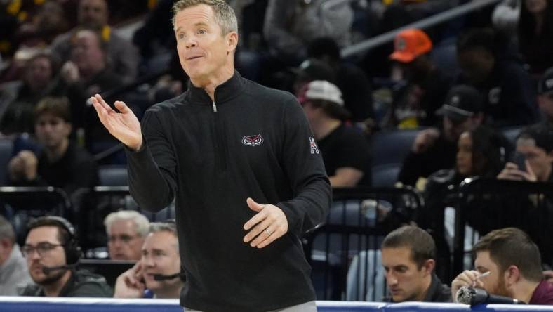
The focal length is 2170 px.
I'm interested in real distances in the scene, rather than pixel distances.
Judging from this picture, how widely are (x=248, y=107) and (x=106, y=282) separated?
5.25 meters

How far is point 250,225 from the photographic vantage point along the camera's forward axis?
20.2 ft

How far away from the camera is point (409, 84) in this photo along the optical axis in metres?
18.2

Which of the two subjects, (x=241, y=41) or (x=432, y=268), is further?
(x=241, y=41)

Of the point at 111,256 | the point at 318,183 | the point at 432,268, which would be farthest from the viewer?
the point at 111,256

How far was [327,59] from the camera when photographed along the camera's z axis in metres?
18.1

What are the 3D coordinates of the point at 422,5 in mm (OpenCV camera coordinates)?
(1410, -1451, 21047)

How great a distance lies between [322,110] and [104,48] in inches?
275

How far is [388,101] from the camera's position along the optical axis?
1961cm

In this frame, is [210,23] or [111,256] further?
[111,256]

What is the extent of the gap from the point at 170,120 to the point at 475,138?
6673 mm

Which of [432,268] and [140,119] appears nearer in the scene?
[432,268]

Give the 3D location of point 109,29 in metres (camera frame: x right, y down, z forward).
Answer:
(-1.71, -1.29, 22.19)

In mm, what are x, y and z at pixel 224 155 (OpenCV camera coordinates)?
(-159, -1, 6715)

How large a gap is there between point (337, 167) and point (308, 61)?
2.47 m

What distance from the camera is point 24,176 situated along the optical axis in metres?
16.1

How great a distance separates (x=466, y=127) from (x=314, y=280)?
3.00 metres

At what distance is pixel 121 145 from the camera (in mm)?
19531

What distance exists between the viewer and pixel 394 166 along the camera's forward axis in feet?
54.5

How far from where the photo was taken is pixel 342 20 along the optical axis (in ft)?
68.1

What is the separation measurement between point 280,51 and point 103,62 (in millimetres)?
2130

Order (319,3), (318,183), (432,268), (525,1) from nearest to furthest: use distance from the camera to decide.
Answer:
(318,183) → (432,268) → (525,1) → (319,3)

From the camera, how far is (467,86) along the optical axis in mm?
15469
